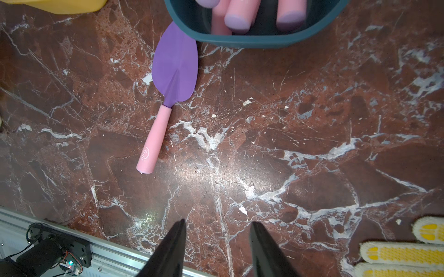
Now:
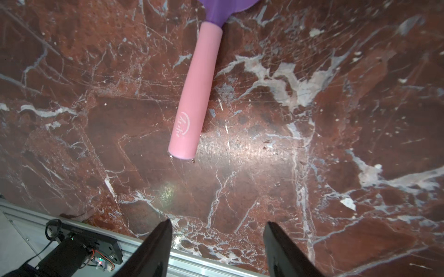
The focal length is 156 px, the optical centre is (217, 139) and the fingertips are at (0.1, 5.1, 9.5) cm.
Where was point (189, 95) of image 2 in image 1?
[150, 138]
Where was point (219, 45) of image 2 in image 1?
[169, 115]
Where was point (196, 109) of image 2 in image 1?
[154, 145]
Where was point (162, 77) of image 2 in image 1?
[140, 125]
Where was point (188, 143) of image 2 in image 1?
[148, 165]
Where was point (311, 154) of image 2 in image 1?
[220, 177]
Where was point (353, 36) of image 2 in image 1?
[229, 120]
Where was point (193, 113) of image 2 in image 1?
[152, 147]
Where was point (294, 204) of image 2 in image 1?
[214, 210]
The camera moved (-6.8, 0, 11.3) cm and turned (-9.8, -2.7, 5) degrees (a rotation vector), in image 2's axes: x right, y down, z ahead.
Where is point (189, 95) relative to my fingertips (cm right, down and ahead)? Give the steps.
Match in image 1: (150, 138)
Lens distortion: small
Corrected for the turn = (150, 138) rotated by (9.8, 2.7, -5) degrees = (157, 117)
Parallax in x = 157 − 189 = -32 px
Pixels from centre = 157 − 217 = -60 px
Depth = (focal length × move right − pixels from centre × move ahead) ÷ parallax = (156 × (-6.8) − (-60) × 11.3) ÷ (-32) = (-1060.8 − (-678)) ÷ (-32) = -382.8 ÷ (-32) = 12.0 cm
Right of the camera ≈ -2.1 cm
Down from the camera ≈ -3.1 cm
From the fingertips = (right, down, depth) − fingertips = (-2.1, -3.1, 12.0) − (0.1, 5.1, 9.5) = (-2.2, -8.2, 2.5) cm
If I closed now, would that point be between the fingertips? no
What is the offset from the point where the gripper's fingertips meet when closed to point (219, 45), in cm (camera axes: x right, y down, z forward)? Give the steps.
Match in image 1: (169, 115)
Lens distortion: small
Corrected for the turn = (169, 115) rotated by (9.8, 2.7, -5) degrees = (172, 91)
Parallax in x = 172 − 219 = -47 px
Pixels from centre = 172 − 217 = -45 px
Depth = (focal length × move right − pixels from centre × move ahead) ÷ parallax = (156 × (-6.8) − (-45) × 11.3) ÷ (-47) = (-1060.8 − (-508.5)) ÷ (-47) = -552.3 ÷ (-47) = 11.8 cm
Right of the camera ≈ 0.2 cm
Down from the camera ≈ -6.7 cm
From the fingertips = (right, down, depth) − fingertips = (0.2, -6.7, 11.8) − (0.1, 5.1, 9.5) = (0.1, -11.8, 2.3) cm
If I closed now, would that point be between the fingertips? no
